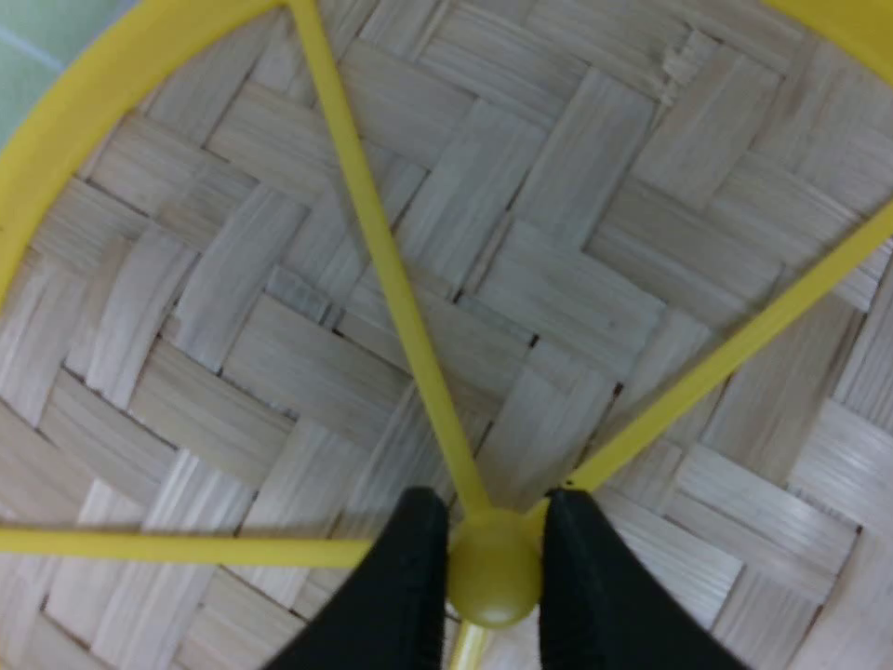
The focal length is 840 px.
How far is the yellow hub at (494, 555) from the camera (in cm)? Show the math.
Actual span ≈ 1.6 cm
Endpoints: (494, 510), (494, 627)
Apparent span = 627 - 510 = 117 px
Depth = focal length * actual span / apparent span = 840 * 1.6 / 117 = 11.5 cm
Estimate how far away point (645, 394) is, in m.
0.149
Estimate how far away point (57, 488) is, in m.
0.152
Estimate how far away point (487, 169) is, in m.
0.151
